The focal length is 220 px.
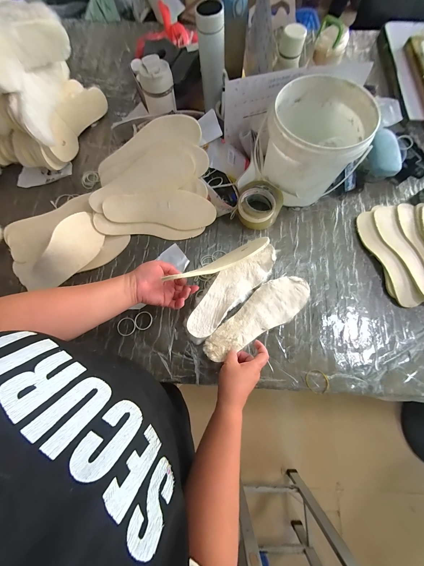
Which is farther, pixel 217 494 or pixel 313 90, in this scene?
pixel 313 90

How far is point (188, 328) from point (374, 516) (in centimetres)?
133.0

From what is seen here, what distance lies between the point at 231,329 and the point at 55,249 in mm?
421

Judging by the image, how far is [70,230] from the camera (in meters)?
0.501

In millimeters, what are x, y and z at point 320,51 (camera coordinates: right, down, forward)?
(245, -519, 494)

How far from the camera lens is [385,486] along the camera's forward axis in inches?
40.67

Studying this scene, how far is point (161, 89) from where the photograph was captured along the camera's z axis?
1.845 ft

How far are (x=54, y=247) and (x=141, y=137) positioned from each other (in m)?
0.320

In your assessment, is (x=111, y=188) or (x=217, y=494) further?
(x=111, y=188)

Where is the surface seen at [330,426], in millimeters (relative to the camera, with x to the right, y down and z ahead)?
(596, 719, 1104)

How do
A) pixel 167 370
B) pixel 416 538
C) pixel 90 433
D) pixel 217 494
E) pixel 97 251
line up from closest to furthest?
pixel 90 433
pixel 217 494
pixel 167 370
pixel 97 251
pixel 416 538

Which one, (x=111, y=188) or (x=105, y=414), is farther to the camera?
(x=111, y=188)

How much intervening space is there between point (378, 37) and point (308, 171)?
78.3 centimetres

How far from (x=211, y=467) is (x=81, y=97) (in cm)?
95.8

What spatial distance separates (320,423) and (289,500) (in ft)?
1.263

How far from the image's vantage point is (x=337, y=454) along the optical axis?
1.065m

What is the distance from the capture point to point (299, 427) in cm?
112.1

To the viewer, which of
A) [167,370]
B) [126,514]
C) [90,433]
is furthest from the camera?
[167,370]

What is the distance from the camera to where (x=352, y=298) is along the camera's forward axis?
0.522 metres

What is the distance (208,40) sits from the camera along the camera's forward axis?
0.527 metres

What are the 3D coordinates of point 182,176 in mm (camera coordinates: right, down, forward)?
(-73, -267, 551)

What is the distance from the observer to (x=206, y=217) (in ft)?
1.854

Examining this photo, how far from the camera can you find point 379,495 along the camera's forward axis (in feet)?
3.332
